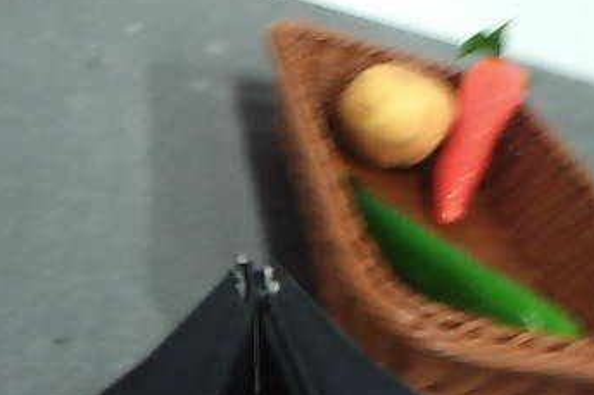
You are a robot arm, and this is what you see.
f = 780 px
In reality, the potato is 7 cm wide.
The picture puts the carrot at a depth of 49 cm.
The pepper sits 37 cm from the camera.
